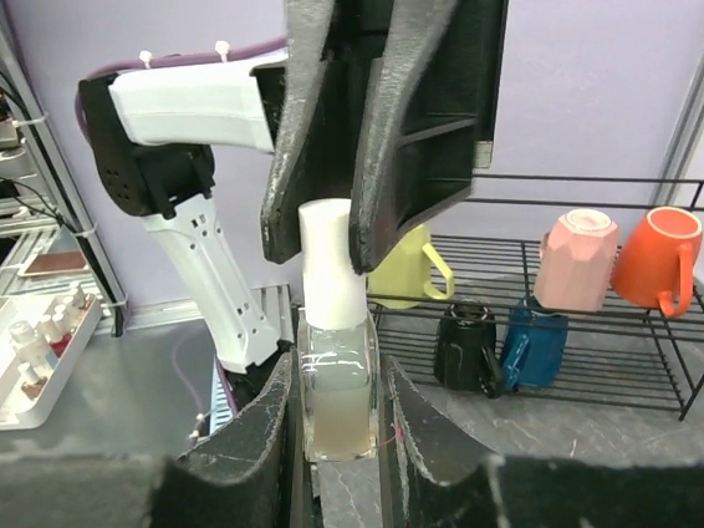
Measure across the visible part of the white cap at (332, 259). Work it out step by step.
Real span: about 3.2 cm
Opposite edges: (329, 199), (337, 329)
Apparent span = sqrt((337 - 329)^2 + (329 - 199)^2) = 130 px
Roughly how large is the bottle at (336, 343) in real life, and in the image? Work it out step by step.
Real span: about 6.6 cm
Opposite edges: (327, 199), (344, 460)
Apparent span = sqrt((344 - 327)^2 + (460 - 199)^2) = 262 px
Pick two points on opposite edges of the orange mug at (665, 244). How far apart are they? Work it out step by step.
Real span: about 12.2 cm
Opposite edges: (645, 307), (678, 208)
Apparent span = sqrt((678 - 645)^2 + (307 - 208)^2) = 104 px
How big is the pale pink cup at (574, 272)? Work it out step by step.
Real span: about 11.9 cm
Opposite edges: (568, 309), (585, 208)
Apparent span = sqrt((585 - 568)^2 + (309 - 208)^2) = 102 px
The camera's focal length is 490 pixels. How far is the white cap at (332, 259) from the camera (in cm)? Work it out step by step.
Distance = focal length * real span / apparent span = 490 * 3.2 / 130 = 12.1 cm
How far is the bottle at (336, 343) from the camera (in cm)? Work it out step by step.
Distance = focal length * real span / apparent span = 490 * 6.6 / 262 = 12.3 cm
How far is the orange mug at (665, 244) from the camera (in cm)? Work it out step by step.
Distance = focal length * real span / apparent span = 490 * 12.2 / 104 = 57.5 cm
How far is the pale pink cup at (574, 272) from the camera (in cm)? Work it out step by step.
Distance = focal length * real span / apparent span = 490 * 11.9 / 102 = 57.2 cm
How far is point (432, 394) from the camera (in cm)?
68.8
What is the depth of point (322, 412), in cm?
12.2
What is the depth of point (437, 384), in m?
0.700
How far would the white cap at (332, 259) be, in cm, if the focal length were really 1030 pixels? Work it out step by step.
Distance = focal length * real span / apparent span = 1030 * 3.2 / 130 = 25.4 cm
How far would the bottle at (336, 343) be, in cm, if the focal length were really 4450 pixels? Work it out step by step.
Distance = focal length * real span / apparent span = 4450 * 6.6 / 262 = 112.1 cm
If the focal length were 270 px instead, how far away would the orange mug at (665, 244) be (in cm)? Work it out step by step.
Distance = focal length * real span / apparent span = 270 * 12.2 / 104 = 31.7 cm
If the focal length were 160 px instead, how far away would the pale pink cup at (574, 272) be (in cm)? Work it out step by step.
Distance = focal length * real span / apparent span = 160 * 11.9 / 102 = 18.7 cm
